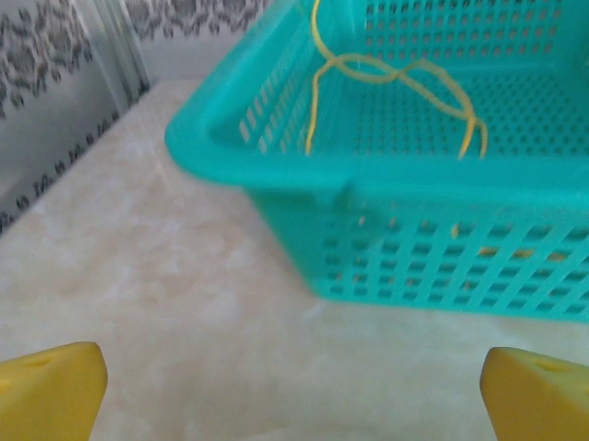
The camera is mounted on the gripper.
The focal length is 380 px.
The spot at <126, 229> closer than the spot at <92, 284>? (Y/N)

N

The spot at <436, 297> closer than the spot at <243, 259>? (Y/N)

Y

The spot at <200, 175> closer than the spot at <397, 263>? (Y/N)

Y

how far away is the spot at <243, 259> from the spot at <436, 297>
In mm, please.

108 mm

